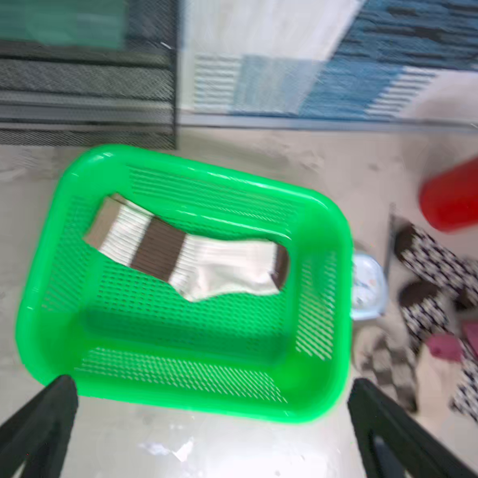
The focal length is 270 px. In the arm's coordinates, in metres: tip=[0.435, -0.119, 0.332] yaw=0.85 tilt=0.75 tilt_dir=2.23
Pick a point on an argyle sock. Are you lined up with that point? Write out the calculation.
Argyle sock: pixel (207, 268)
Going straight down, the gripper lands at: (184, 335)
Gap right in the image ≈ 0.028 m
Gap up in the image ≈ 0.087 m
Image right, in the arm's axes = (cos(yaw), sin(yaw)) = (cos(0.85), sin(0.85)) = (0.660, 0.751)
Image up, in the arm's axes = (-sin(yaw), cos(yaw)) = (-0.751, 0.660)
Move = gap right · image right + gap up · image up = 0.028 · (0.660, 0.751) + 0.087 · (-0.751, 0.660) = (-0.047, 0.078) m
Goal = tip + move = (0.435, -0.119) + (-0.047, 0.078) = (0.388, -0.041) m
Distance to move = √((-0.047)² + 0.078²) = 0.091 m
Lined up (within 0.02 m)? 0.091 ≥ 0.02, so no
